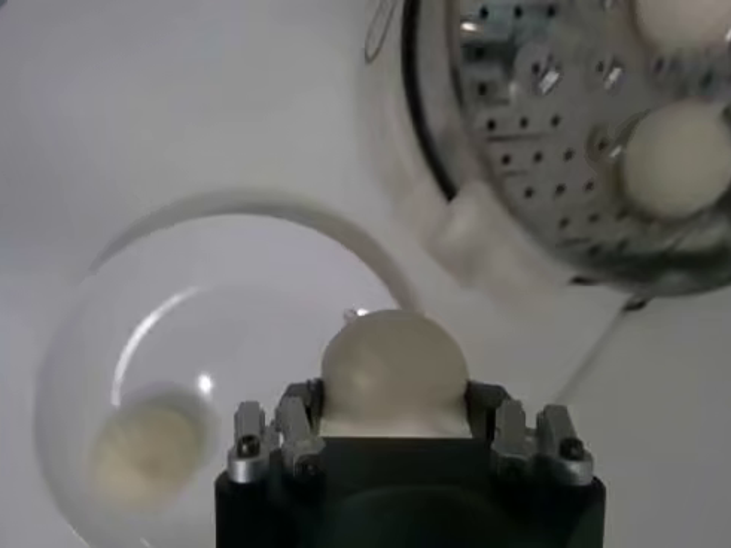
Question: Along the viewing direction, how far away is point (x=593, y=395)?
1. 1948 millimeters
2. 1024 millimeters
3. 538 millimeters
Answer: 3

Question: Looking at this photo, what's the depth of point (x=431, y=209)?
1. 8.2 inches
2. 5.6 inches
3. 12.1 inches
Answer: 3

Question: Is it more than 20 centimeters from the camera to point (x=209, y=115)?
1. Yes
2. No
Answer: 1

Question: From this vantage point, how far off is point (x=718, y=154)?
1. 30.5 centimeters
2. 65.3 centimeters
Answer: 1

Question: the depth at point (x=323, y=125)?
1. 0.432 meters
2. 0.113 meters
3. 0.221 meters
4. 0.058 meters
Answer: 1

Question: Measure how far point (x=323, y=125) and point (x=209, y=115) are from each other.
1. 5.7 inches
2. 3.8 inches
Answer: 2

